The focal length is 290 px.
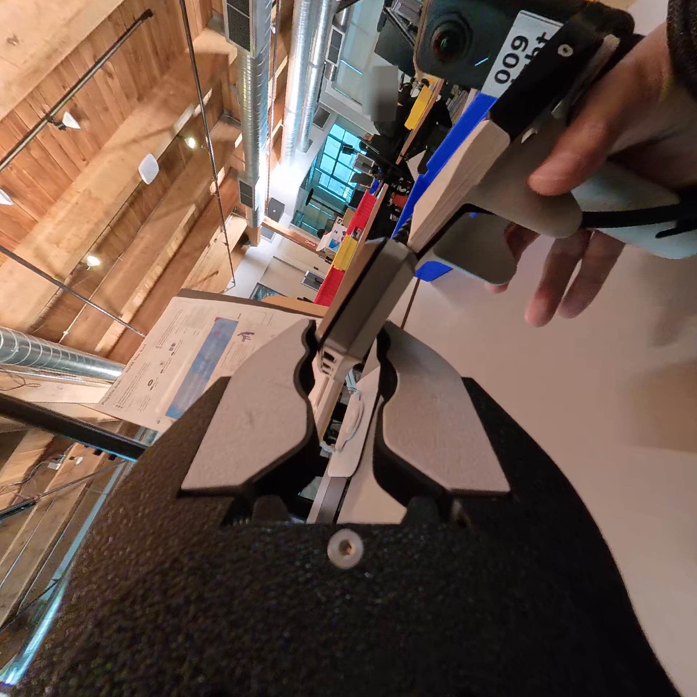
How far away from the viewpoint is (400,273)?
88 mm

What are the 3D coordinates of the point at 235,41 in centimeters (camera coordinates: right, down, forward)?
(-120.8, -329.2, 313.3)

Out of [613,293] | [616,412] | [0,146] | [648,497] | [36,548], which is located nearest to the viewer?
[648,497]

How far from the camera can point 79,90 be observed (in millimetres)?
2529

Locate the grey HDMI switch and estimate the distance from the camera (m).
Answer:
(362,298), 0.090 m

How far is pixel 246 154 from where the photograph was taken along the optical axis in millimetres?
4648

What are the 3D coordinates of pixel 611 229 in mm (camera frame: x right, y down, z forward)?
(138, -63, 154)

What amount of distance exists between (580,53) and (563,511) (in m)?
0.165

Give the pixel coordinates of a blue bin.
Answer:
[445, 158]

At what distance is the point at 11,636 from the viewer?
15.313 ft

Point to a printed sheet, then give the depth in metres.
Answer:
[196,362], 0.570 metres

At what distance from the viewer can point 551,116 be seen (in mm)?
126

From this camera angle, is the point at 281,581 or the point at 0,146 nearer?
the point at 281,581

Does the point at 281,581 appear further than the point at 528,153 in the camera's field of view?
No

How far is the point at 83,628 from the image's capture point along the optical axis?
43 millimetres

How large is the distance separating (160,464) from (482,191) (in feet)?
0.479

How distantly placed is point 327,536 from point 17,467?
19.633 feet

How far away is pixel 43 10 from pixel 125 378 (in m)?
2.934

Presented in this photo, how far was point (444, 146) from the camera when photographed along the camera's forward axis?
0.506m

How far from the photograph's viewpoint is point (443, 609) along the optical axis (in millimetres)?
43
